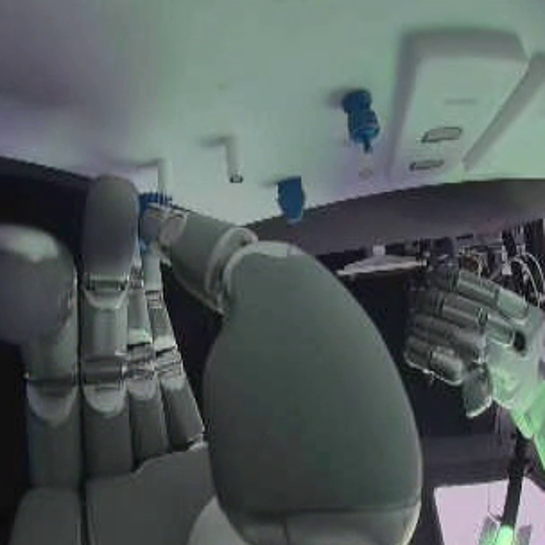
Looking through the camera, the surface at (x=187, y=65) is about 7cm away.
Looking through the camera, the surface at (x=110, y=142) is about 9cm away.
Looking through the camera, the surface at (x=259, y=164) is about 15cm away.
Looking through the camera, the surface at (x=160, y=160) is about 12cm away.
Looking through the camera, the surface at (x=72, y=79) is about 5cm away.
